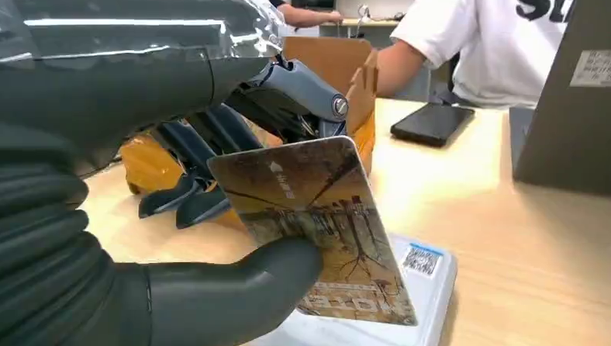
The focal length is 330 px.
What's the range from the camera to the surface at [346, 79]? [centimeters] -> About 32.3 cm from the camera.
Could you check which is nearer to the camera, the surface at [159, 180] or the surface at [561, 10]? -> The surface at [159, 180] is in front.
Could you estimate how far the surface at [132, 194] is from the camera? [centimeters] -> Close to 34.9 cm.
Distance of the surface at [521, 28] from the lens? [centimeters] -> The camera is 59.2 cm from the surface at [521, 28].
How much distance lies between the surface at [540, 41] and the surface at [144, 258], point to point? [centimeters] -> They're about 71.5 cm apart.
